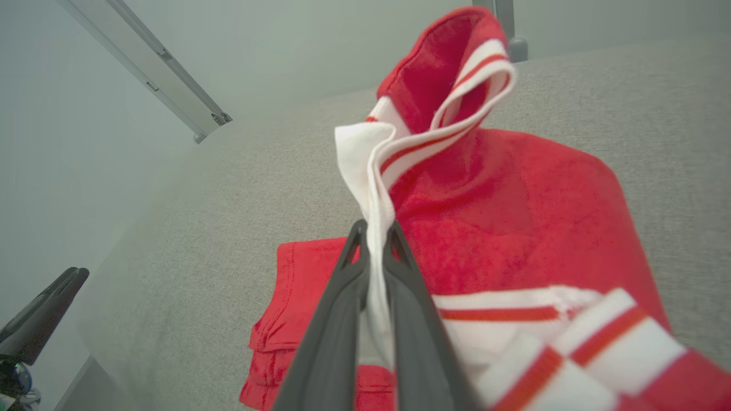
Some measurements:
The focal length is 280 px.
delta depth point (236, 145) vs point (599, 119) (centimetres)?
Answer:
27.7
Which is nearer in depth, point (237, 160) or point (314, 41)?
Answer:
point (237, 160)
Out of point (229, 15) and point (262, 207), which is closer in?
Answer:
point (262, 207)
